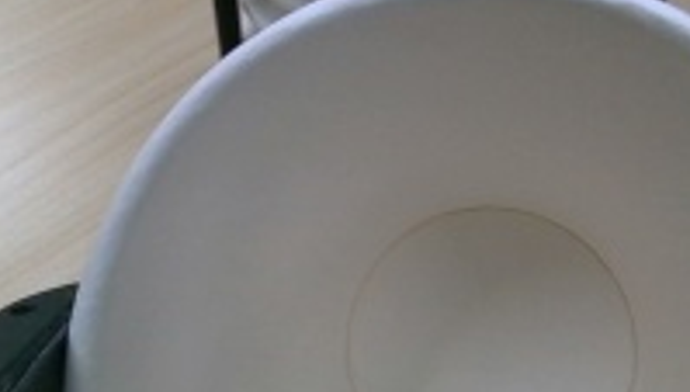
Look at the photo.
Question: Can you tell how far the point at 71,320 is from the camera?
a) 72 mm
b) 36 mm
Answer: a

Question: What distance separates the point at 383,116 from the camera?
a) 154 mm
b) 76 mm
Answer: b

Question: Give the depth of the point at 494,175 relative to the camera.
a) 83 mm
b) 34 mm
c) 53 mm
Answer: a

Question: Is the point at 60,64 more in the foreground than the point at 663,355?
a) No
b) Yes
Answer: a

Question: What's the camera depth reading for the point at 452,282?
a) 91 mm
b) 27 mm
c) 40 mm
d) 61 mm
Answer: a

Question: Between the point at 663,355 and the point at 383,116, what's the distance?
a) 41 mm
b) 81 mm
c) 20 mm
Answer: a

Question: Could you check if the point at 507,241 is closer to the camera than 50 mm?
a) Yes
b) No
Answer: b

